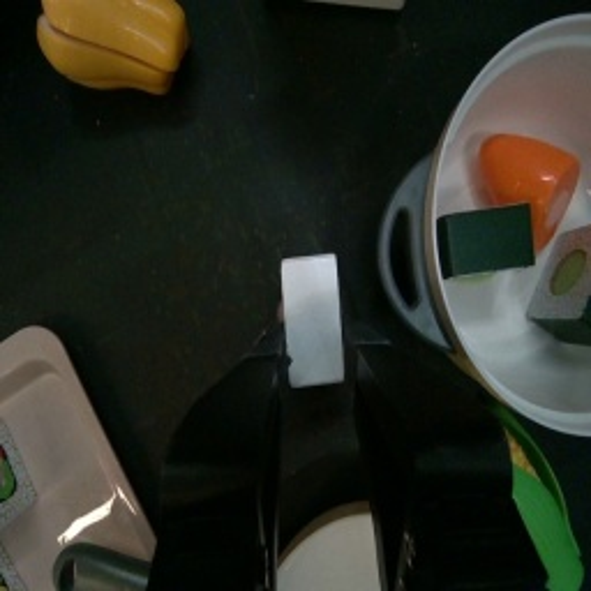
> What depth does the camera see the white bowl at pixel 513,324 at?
About 18.7 cm
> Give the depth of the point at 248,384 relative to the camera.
About 9.6 cm
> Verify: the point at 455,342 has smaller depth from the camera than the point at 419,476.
No
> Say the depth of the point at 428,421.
About 7.7 cm
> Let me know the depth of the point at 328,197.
About 19.1 cm
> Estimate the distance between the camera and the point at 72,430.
About 19.0 cm
